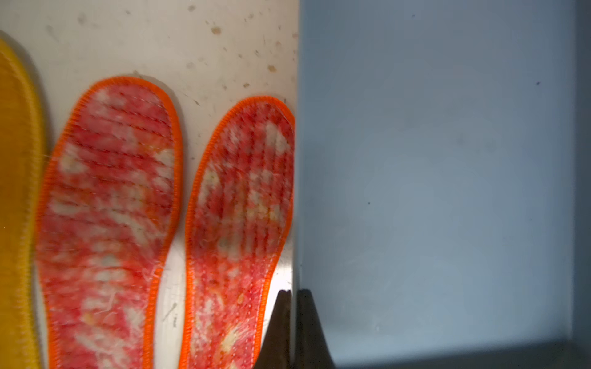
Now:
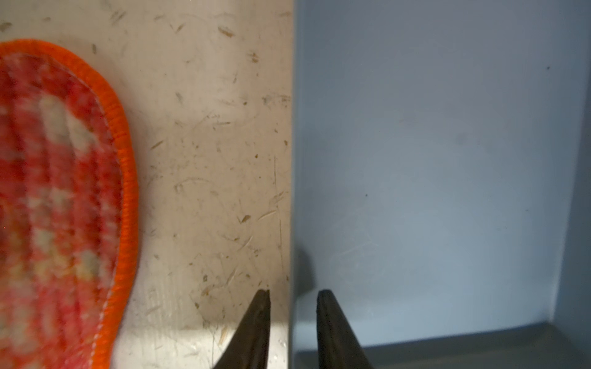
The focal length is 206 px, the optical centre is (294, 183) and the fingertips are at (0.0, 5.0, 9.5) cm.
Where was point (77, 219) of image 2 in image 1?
[274, 187]
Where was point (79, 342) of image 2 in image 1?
[263, 258]
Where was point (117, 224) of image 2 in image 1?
[290, 193]
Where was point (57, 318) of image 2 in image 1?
[254, 242]
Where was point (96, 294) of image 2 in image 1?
[278, 230]
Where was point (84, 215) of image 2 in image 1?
[277, 186]
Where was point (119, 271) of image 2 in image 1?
[288, 218]
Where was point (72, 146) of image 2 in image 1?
[275, 149]
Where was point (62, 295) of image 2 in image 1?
[260, 229]
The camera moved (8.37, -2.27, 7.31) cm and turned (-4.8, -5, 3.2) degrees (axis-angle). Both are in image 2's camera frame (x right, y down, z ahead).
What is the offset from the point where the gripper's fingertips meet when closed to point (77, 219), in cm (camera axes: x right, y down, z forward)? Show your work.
In image 1: (274, 187)
Lens distortion: small
With the camera's turn undone = (274, 187) rotated by (4.8, 5, -3.2) degrees = (292, 170)
Shift in x = 292 − 77 = 215 px
Pixels from centre = 292 − 294 = -2 px
Depth = (focal length × move right − pixels from centre × move ahead) / shift = (206 × 8.37 − (-2) × 7.31) / 215 = (1724.22 − (-14.62)) / 215 = 1738.84 / 215 = 8.1 cm
Right of the camera = (x − centre x) × depth / focal length = (77 − 294) × 8.1 / 206 = -8.5 cm
Down from the camera = (y − centre y) × depth / focal length = (219 − 183) × 8.1 / 206 = 1.4 cm
Offset = (right, down, depth) − fingertips = (-8.5, 1.4, 8.1) − (0.0, 5.0, 9.5) = (-8.5, -3.6, -1.4) cm
Between the fingers? no
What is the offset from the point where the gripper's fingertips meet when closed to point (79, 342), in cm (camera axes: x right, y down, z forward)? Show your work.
In image 1: (263, 258)
Lens distortion: small
With the camera's turn undone = (263, 258) rotated by (4.8, 5, -3.2) degrees = (285, 240)
Shift in x = 285 − 79 = 206 px
Pixels from centre = 285 − 294 = -9 px
Depth = (focal length × move right − pixels from centre × move ahead) / shift = (206 × 8.37 − (-9) × 7.31) / 206 = (1724.22 − (-65.79)) / 206 = 1790.01 / 206 = 8.7 cm
Right of the camera ≈ -9.1 cm
Down from the camera ≈ 6.3 cm
Offset = (right, down, depth) − fingertips = (-9.1, 6.3, 8.7) − (0.0, 5.0, 9.5) = (-9.1, 1.3, -0.8) cm
Between the fingers? no
